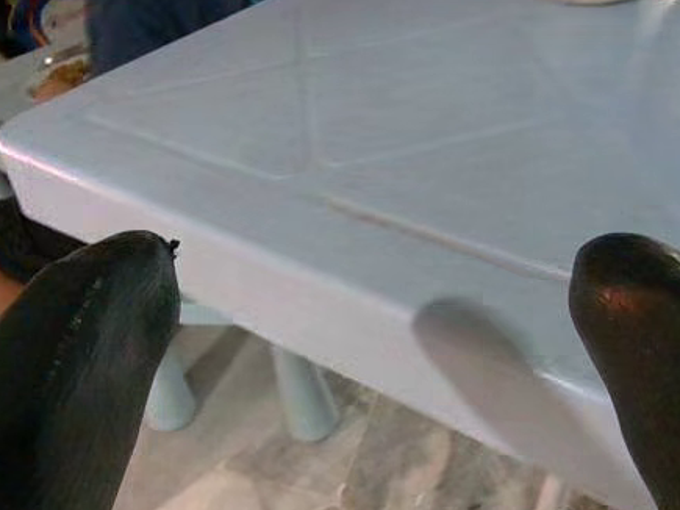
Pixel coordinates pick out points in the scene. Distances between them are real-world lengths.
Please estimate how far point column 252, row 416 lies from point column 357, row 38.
0.85 metres
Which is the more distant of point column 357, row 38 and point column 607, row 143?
point column 357, row 38
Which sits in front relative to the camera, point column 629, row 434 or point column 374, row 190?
point column 629, row 434
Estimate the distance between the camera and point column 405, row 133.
0.26 metres
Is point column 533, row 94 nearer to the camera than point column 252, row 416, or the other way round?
point column 533, row 94
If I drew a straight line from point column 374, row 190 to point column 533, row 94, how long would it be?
0.10 metres
